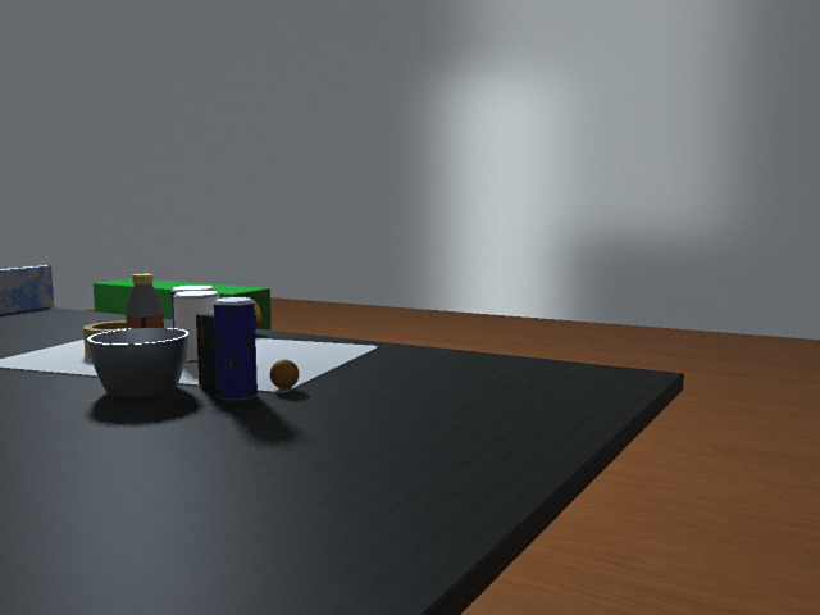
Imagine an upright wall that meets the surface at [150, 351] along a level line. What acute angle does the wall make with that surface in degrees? 5
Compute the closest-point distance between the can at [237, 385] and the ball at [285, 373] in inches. 0.9
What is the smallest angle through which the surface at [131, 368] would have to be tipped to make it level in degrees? 77
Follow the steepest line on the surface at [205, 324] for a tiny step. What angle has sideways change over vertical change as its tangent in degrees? 0
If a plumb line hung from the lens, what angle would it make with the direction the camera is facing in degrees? 82
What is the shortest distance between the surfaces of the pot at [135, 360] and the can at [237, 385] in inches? 2.2
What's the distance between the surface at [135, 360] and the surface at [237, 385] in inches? 5.5
